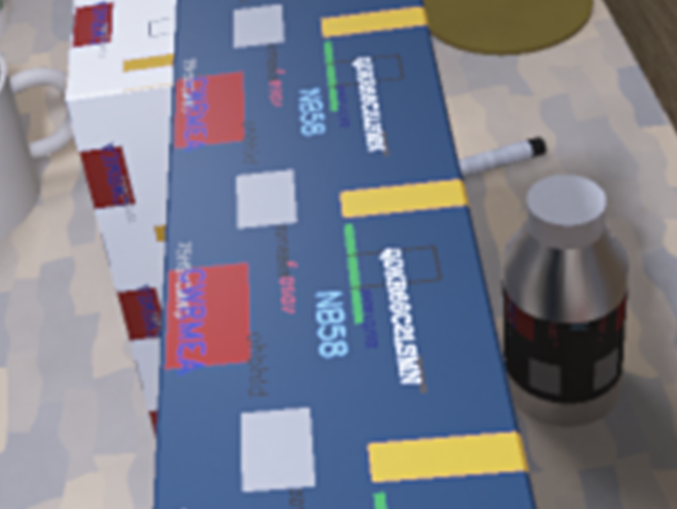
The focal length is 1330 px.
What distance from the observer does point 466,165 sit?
719 millimetres

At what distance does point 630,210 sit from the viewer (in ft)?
2.290

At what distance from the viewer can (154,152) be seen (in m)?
0.471

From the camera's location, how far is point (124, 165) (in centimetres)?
47.3

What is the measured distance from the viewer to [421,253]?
253 millimetres

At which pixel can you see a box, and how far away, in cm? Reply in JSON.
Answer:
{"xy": [335, 391], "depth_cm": 23.1}
